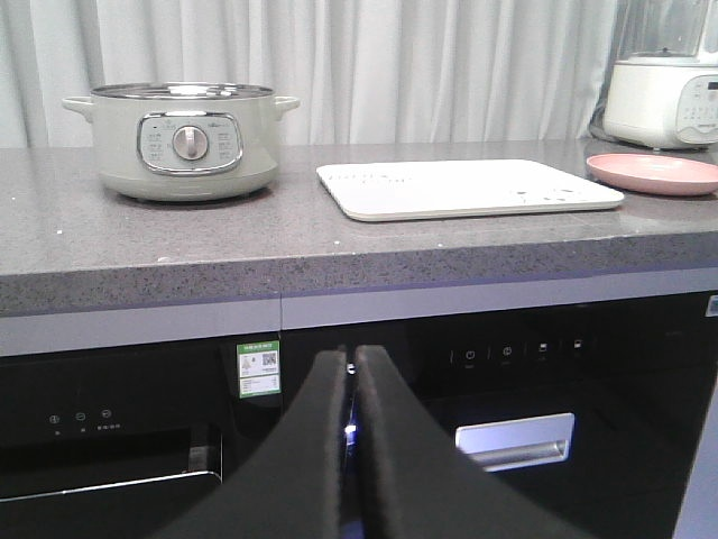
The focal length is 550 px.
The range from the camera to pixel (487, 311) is 0.638m.
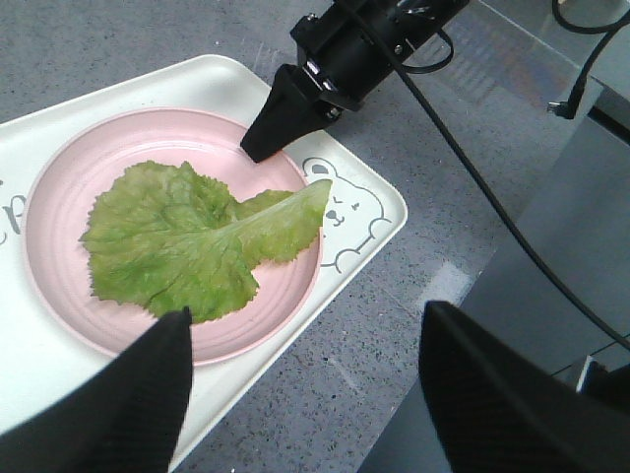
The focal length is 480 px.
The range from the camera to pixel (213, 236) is 0.341m.
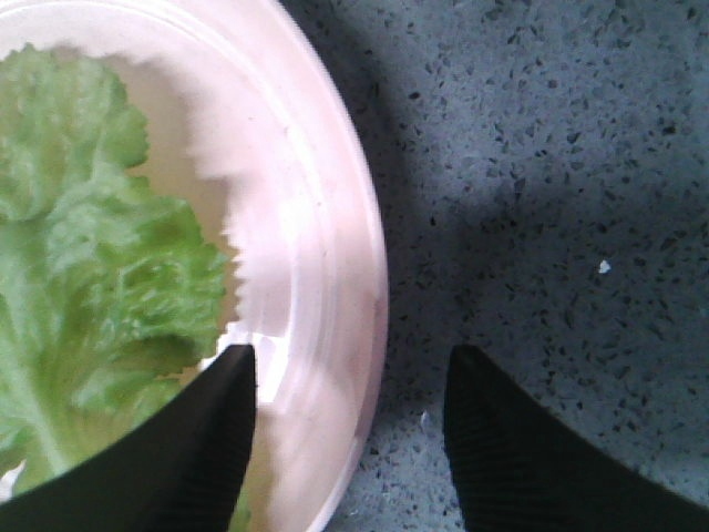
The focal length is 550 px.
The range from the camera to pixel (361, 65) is 0.140m.
